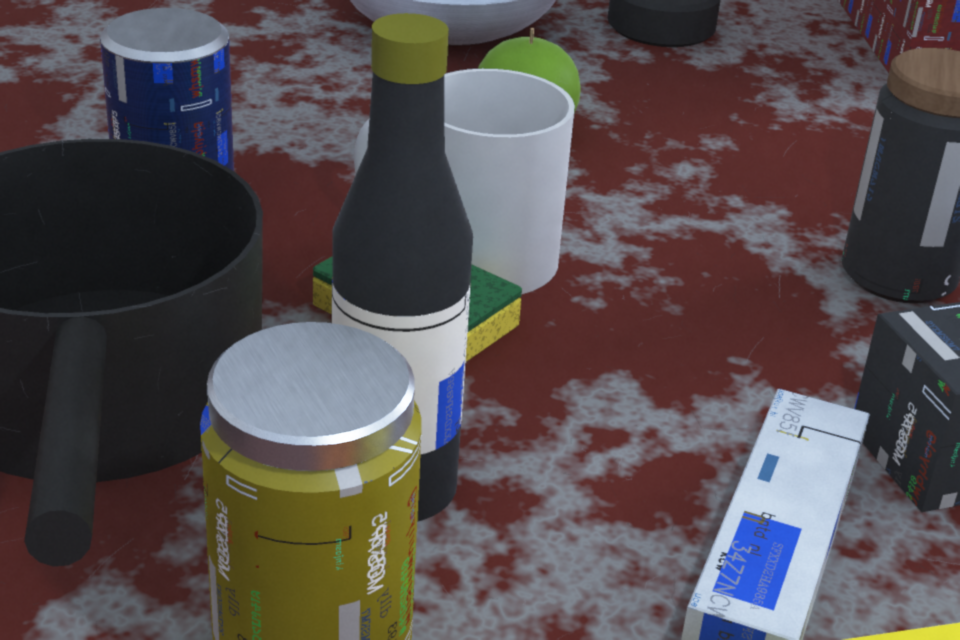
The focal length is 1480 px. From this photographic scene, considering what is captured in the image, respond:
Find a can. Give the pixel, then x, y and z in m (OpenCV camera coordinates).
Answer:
(169, 81), at (-0.177, -0.136, 0.845)

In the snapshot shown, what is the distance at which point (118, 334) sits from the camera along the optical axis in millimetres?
651

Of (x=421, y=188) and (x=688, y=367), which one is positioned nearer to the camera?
(x=421, y=188)

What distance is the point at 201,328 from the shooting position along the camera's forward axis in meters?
0.678

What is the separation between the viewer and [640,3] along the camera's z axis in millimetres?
1154

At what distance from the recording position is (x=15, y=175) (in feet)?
2.520

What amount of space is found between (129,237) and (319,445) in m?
0.349

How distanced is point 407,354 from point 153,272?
0.800 feet

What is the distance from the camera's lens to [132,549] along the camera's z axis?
2.160ft

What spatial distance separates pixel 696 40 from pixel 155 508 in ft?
2.163

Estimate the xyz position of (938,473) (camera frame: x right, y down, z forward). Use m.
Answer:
(0.216, 0.072, 0.699)

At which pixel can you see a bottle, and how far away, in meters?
(410, 240), 0.604 meters

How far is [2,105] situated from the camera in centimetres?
101.5

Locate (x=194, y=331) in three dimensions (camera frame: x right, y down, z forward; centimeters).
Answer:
(-13.0, 0.5, 67.5)

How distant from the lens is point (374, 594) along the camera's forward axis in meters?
0.544

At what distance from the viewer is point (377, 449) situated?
1.679ft

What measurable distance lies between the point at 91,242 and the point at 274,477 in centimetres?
34.5

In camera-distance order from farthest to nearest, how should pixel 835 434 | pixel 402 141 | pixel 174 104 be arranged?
1. pixel 174 104
2. pixel 835 434
3. pixel 402 141

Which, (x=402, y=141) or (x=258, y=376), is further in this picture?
(x=402, y=141)
